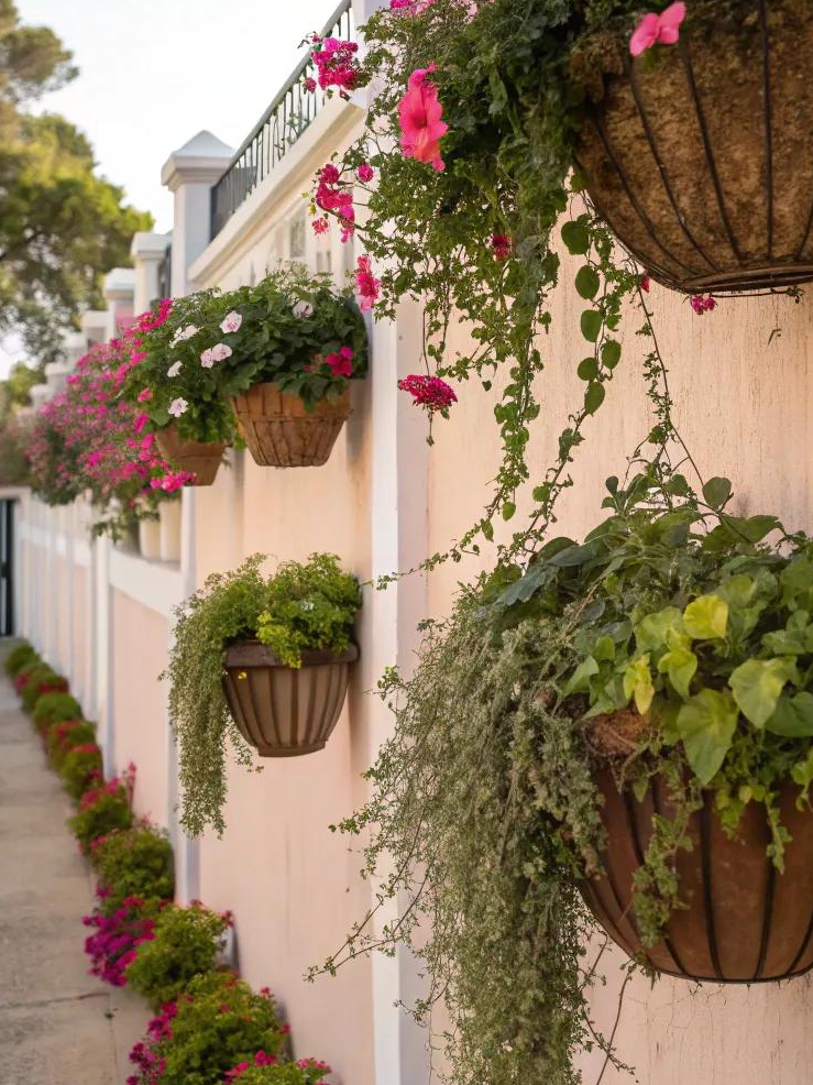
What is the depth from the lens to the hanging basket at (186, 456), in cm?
523.6
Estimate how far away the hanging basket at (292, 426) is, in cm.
404.3
